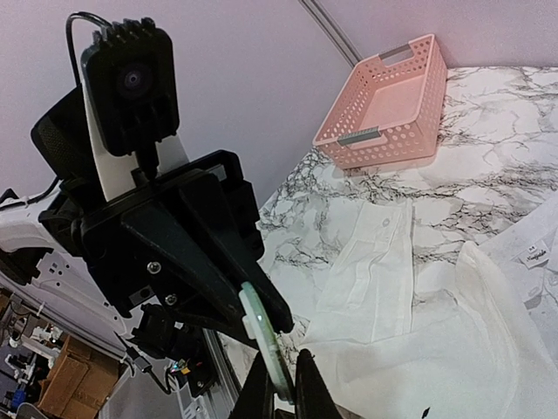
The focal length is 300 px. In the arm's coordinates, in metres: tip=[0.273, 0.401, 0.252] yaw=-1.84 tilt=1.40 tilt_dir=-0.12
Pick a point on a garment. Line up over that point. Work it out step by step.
Garment: at (479, 362)
Where the gripper would land: (434, 410)
Gap right in the picture: about 0.048 m
Gap up in the picture: about 0.022 m
Picture right, in the arm's axes = (cos(yaw), sin(yaw)) = (cos(-1.84), sin(-1.84)) = (-0.266, -0.964)
Picture up, in the arm's axes = (-sin(yaw), cos(yaw)) = (0.964, -0.266)
Move = gap right * picture right + gap up * picture up = 0.048 * (-0.266, -0.964) + 0.022 * (0.964, -0.266) = (0.008, -0.052) m
New position = tip + move = (0.273, 0.401) + (0.008, -0.052) = (0.281, 0.349) m
Length of the move = sqrt(0.008^2 + (-0.052)^2) = 0.053 m
Already lined up (within 0.02 m)? 0.053 >= 0.02, so no
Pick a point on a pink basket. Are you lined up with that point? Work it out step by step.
Pink basket: at (390, 133)
Where the gripper would land: (434, 410)
Gap right in the picture: about 0.083 m (measured parallel to the ground, though from here the point appears left of the landing spot)
Gap up in the picture: about 0.347 m
Picture right, in the arm's axes = (cos(yaw), sin(yaw)) = (cos(-1.84), sin(-1.84)) = (-0.266, -0.964)
Picture up, in the arm's axes = (-sin(yaw), cos(yaw)) = (0.964, -0.266)
Move = gap right * picture right + gap up * picture up = 0.083 * (-0.266, -0.964) + 0.347 * (0.964, -0.266) = (0.312, -0.172) m
New position = tip + move = (0.273, 0.401) + (0.312, -0.172) = (0.585, 0.229) m
Length of the move = sqrt(0.312^2 + (-0.172)^2) = 0.356 m
Lined up (within 0.02 m)? 0.356 >= 0.02, so no
